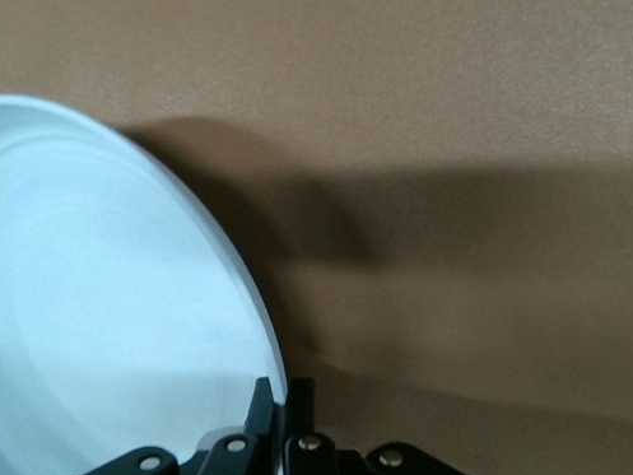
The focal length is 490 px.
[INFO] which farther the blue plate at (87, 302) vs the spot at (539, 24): blue plate at (87, 302)
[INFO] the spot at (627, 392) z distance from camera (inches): 5
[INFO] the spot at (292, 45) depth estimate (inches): 6
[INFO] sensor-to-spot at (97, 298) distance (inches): 8
